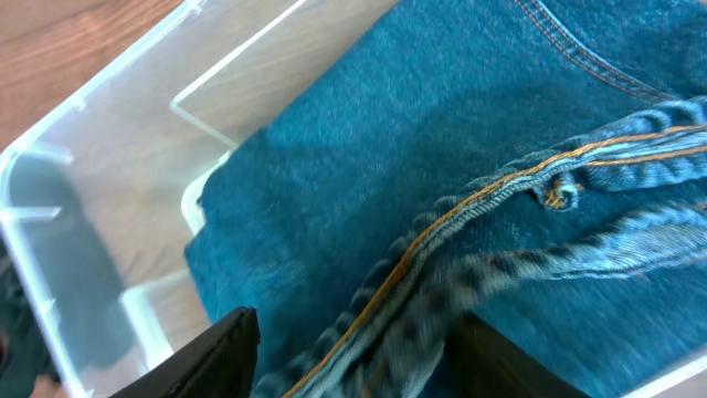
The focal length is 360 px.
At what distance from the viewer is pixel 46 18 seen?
0.378 metres

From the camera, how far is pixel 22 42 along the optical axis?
0.395 meters

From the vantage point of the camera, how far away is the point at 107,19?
0.372m

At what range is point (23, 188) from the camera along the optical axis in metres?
0.196

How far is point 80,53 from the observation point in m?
0.376

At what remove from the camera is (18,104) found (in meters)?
0.388

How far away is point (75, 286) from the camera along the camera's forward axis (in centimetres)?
20.8

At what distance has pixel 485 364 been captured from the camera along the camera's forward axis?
0.070m

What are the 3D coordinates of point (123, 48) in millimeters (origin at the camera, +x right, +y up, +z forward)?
(-233, 153, 365)

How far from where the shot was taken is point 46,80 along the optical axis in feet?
1.254

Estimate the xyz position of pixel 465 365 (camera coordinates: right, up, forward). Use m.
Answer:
(0.026, -0.038, 0.081)
